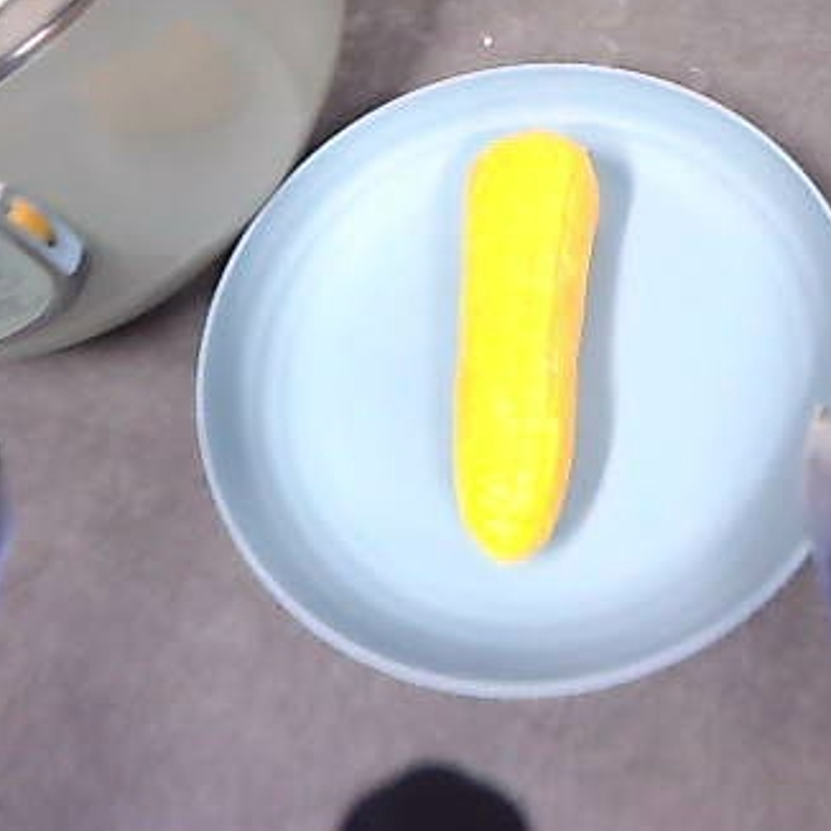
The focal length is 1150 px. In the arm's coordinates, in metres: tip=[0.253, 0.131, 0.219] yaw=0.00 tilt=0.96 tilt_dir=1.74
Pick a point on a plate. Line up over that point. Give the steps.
Plate: pixel (727, 286)
Where the gripper would land: (588, 763)
Error right in the picture ≈ 0.053 m
Error up in the picture ≈ 0.132 m
Picture right, in the arm's axes = (cos(yaw), sin(yaw)) = (cos(0.00), sin(0.00)) = (1.000, 0.000)
Picture up, in the arm's axes = (-sin(yaw), cos(yaw)) = (0.000, 1.000)
Move = error right × picture right + error up × picture up = 0.053 × (1.000, 0.000) + 0.132 × (0.000, 1.000) = (0.053, 0.132) m
New position = tip + move = (0.253, 0.131) + (0.053, 0.132) = (0.306, 0.263) m
Distance to move = √(0.053² + 0.132²) = 0.142 m
Lined up before the move (within 0.02 m)? 0.142 ≥ 0.02, so no
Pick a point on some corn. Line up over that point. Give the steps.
Corn: pixel (534, 189)
Where the gripper would land: (588, 763)
Error right in the picture ≈ -0.001 m
Error up in the picture ≈ 0.152 m
Picture right, in the arm's axes = (cos(yaw), sin(yaw)) = (cos(0.00), sin(0.00)) = (1.000, 0.000)
Picture up, in the arm's axes = (-sin(yaw), cos(yaw)) = (0.000, 1.000)
Move = error right × picture right + error up × picture up = -0.001 × (1.000, 0.000) + 0.152 × (0.000, 1.000) = (-0.001, 0.152) m
New position = tip + move = (0.253, 0.131) + (-0.001, 0.152) = (0.252, 0.283) m
Distance to move = √((-0.001)² + 0.152²) = 0.152 m
Lined up before the move (within 0.02 m)? 0.152 ≥ 0.02, so no
